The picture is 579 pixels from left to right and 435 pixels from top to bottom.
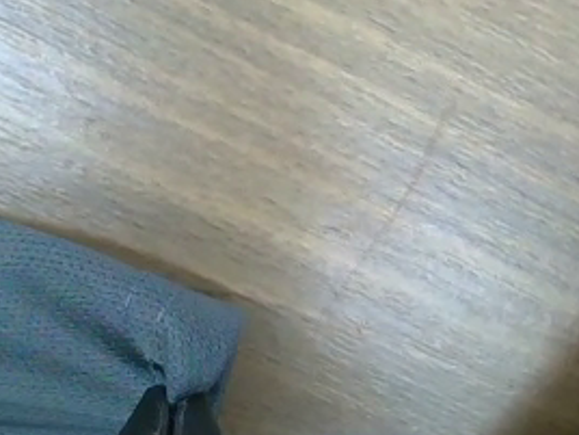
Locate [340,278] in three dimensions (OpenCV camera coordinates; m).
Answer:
(0.010, 0.012, 0.168)

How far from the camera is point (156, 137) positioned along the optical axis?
6.46 inches

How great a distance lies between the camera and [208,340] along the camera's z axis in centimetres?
16.0

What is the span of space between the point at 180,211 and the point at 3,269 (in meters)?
0.036

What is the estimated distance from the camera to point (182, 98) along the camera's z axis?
0.538ft

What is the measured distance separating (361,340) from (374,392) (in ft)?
0.036

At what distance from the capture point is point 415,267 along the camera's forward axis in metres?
0.169

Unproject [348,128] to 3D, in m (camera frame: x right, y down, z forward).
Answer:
(0.011, -0.017, 0.166)

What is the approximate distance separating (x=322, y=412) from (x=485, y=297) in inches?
1.54

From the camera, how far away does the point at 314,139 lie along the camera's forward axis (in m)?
0.166

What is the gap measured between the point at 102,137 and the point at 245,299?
0.138 ft

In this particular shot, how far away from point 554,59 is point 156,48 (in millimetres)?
75

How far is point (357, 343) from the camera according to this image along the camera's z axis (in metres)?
0.169

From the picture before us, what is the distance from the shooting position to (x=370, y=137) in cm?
16.7

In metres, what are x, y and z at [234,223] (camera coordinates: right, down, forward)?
(-0.011, 0.001, 0.166)

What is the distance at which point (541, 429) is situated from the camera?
17.2 centimetres

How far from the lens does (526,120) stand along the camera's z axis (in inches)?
6.62
